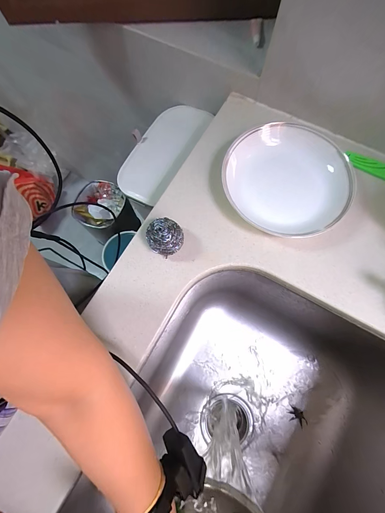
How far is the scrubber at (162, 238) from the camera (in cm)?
36.2
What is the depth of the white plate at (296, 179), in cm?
37.9
